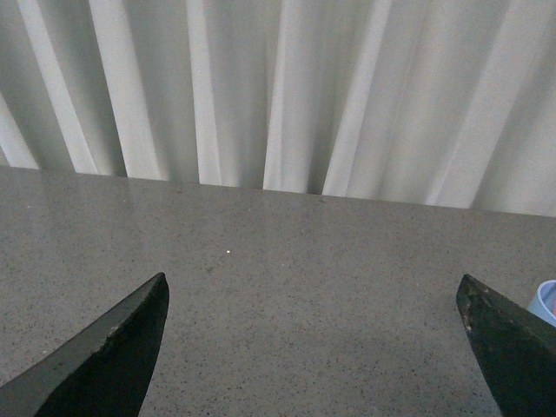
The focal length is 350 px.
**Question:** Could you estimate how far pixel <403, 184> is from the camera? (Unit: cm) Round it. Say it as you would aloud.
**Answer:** Sixty-six centimetres

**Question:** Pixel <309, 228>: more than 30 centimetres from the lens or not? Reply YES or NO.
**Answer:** YES

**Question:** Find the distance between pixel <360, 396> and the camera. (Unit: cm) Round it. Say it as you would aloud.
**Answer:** Thirty-four centimetres

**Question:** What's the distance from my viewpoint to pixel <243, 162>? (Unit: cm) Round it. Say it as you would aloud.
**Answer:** Sixty-nine centimetres

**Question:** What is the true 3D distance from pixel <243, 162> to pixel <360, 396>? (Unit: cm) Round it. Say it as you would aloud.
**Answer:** Forty-seven centimetres

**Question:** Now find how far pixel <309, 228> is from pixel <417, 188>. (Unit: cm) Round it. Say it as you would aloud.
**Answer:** Twenty-three centimetres

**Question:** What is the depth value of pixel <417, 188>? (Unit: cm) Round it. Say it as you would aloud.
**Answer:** Sixty-six centimetres

